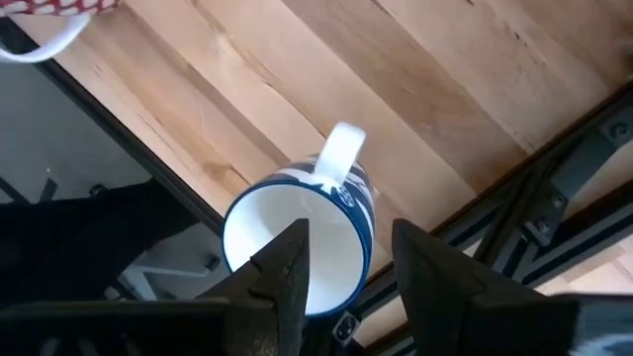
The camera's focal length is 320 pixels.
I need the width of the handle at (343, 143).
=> 1.7 centimetres
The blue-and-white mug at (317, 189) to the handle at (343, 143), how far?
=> 2.7 centimetres
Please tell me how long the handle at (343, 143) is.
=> 3.1 centimetres
